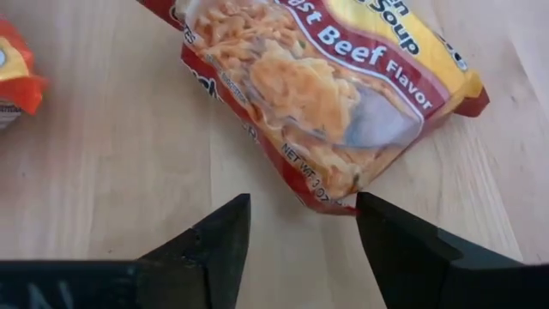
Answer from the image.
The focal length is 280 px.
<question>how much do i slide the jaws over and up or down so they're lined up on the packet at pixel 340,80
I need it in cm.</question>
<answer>right: 1.3, up: 4.6</answer>
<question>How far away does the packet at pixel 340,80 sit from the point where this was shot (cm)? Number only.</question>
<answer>10.0</answer>
